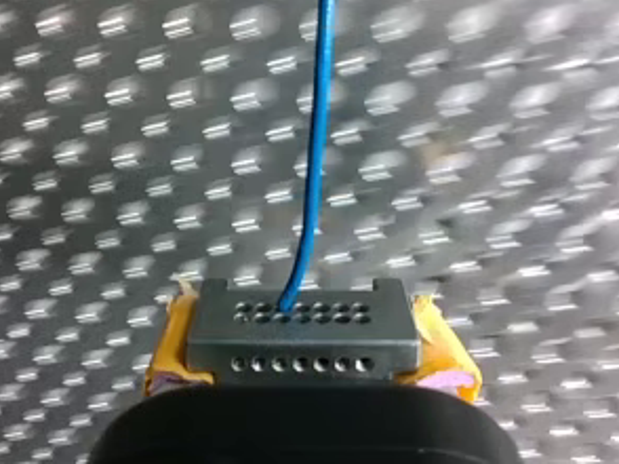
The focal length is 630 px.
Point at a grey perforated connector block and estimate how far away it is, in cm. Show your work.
Pixel: (346, 338)
Endpoints: (190, 333), (415, 330)
Span in pixels = sqrt((415 - 190)^2 + (333 - 330)^2) = 225 px
Real span: about 3.9 cm
Depth = focal length * real span / span in pixels = 630 * 3.9 / 225 = 10.9 cm
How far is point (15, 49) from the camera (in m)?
0.196
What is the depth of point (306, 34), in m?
0.179
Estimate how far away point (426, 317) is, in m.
0.124
